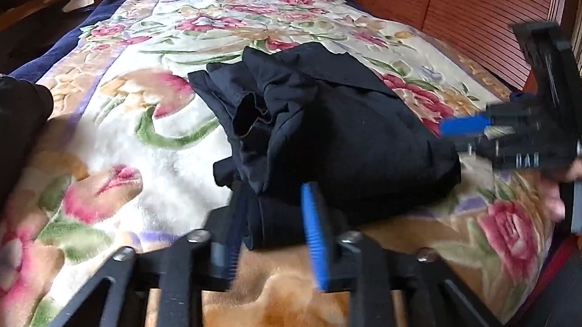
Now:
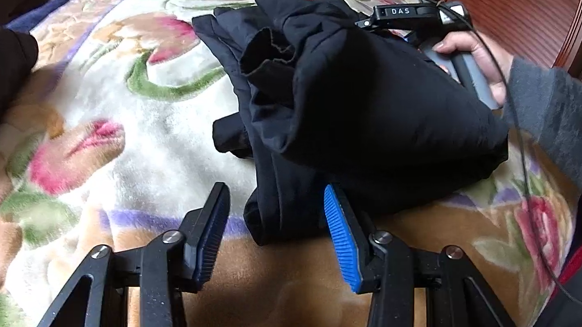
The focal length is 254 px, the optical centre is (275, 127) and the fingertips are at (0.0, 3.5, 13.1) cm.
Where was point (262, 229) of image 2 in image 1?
[251, 239]
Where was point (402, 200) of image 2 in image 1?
[368, 215]
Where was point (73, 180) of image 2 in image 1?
[104, 212]
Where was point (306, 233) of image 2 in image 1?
[288, 242]
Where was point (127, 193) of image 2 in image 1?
[151, 220]
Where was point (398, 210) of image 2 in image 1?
[367, 221]
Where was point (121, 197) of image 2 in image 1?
[147, 223]
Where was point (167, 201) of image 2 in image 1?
[182, 224]
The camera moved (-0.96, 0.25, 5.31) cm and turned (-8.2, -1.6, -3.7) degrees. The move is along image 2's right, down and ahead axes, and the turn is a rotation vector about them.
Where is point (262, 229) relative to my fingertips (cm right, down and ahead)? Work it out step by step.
Same point in image 1: (251, 239)
Lens distortion: too large to triangulate
Depth ≈ 11.1 cm
Right of the camera ≈ -0.6 cm
Down from the camera ≈ 4.7 cm
Offset = (right, down, depth) - fingertips = (-0.6, 4.7, 11.1) - (0.0, 3.5, 13.1) = (-0.6, 1.2, -2.0) cm
Between the fingers? yes
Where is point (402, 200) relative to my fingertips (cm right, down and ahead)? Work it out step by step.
Same point in image 1: (368, 215)
Lens distortion: too large to triangulate
Depth ≈ 13.4 cm
Right of the camera ≈ 7.6 cm
Down from the camera ≈ 4.4 cm
Offset = (right, down, depth) - fingertips = (7.6, 4.4, 13.4) - (0.0, 3.5, 13.1) = (7.6, 0.9, 0.3) cm
Between the fingers? no
